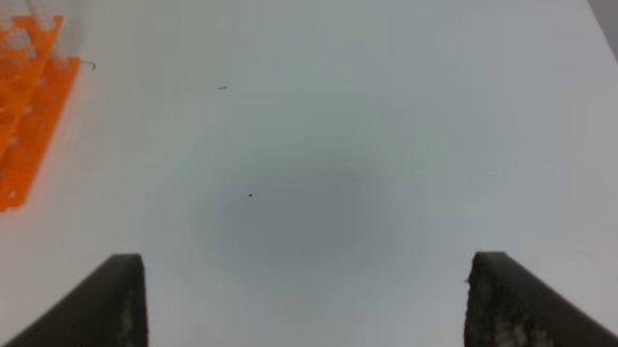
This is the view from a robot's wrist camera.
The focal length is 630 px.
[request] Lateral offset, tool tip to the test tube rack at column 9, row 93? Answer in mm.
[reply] 187 mm left.
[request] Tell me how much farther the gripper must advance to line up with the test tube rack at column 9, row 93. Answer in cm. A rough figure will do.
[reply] 33 cm.
